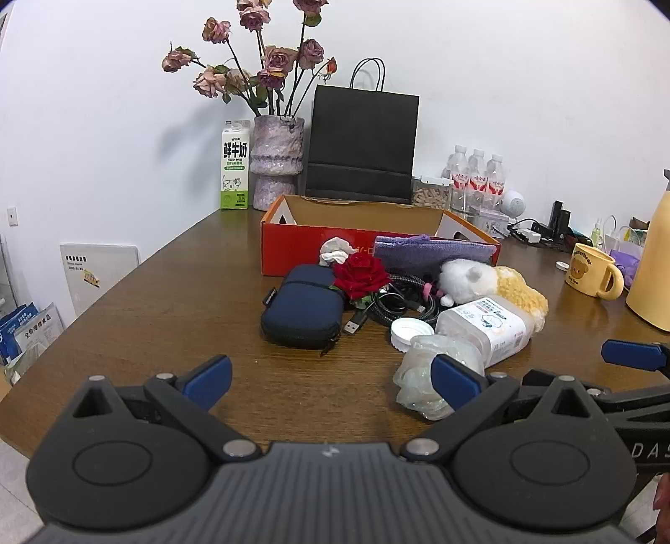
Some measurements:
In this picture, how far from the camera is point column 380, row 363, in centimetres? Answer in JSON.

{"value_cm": 26.4}

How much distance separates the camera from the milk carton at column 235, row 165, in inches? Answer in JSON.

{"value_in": 28.8}

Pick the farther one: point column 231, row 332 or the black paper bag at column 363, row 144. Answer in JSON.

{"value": "black paper bag at column 363, row 144"}

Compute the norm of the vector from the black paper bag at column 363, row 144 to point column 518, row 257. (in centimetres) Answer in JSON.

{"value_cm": 44.8}

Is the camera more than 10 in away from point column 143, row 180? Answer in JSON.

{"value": true}

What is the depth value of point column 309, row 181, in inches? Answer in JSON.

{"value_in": 29.0}

